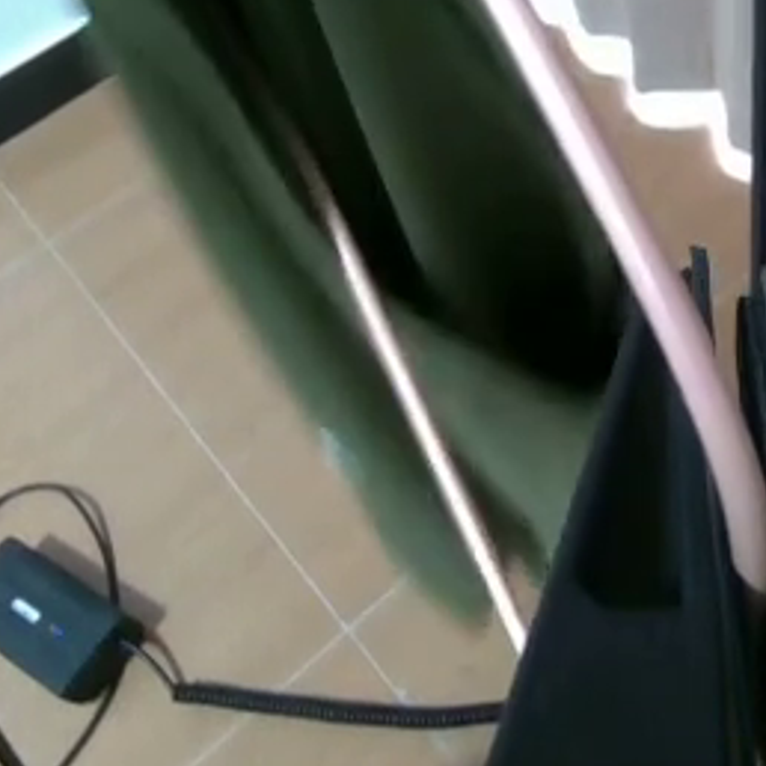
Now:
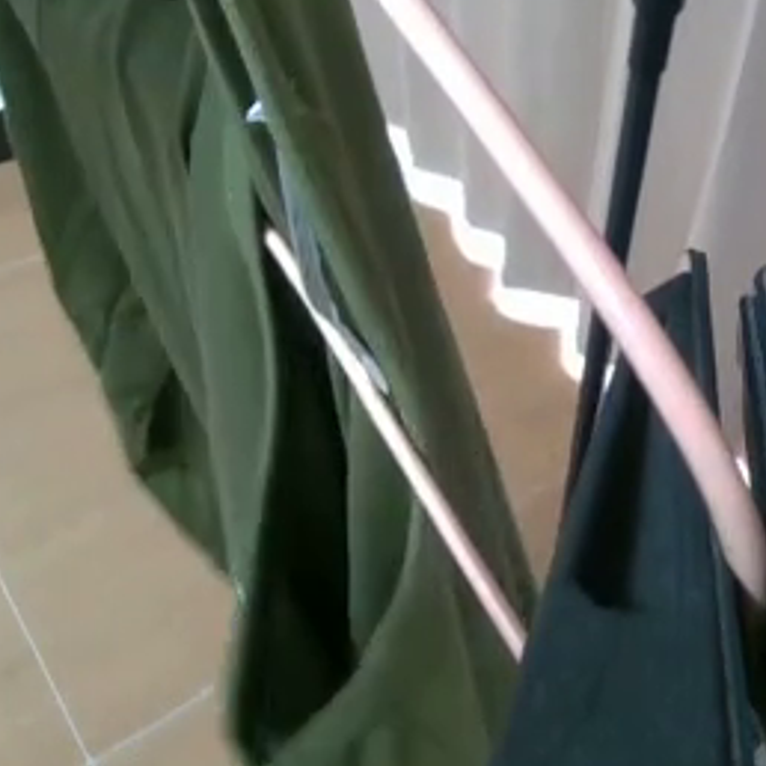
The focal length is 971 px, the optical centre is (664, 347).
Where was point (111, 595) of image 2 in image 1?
[327, 472]
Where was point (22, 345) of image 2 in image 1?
[187, 248]
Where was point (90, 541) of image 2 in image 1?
[296, 425]
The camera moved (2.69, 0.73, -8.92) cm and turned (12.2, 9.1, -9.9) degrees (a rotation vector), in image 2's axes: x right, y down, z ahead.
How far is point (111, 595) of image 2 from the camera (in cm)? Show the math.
Same point in image 1: (327, 472)
Lens distortion: too large to triangulate
Estimated depth ≈ 112.4 cm
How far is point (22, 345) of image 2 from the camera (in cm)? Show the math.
Same point in image 1: (187, 248)
Lens distortion: too large to triangulate
Estimated depth ≈ 135.9 cm
